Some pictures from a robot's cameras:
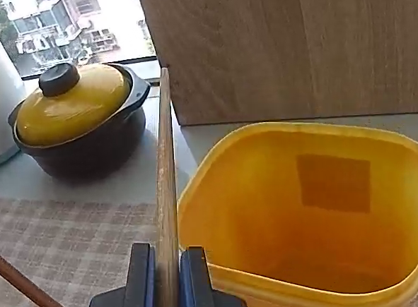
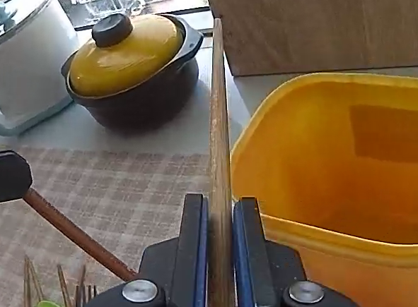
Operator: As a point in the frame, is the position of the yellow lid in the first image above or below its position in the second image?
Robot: below
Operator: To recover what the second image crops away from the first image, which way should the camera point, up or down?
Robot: up
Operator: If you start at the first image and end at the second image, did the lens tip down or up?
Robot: down
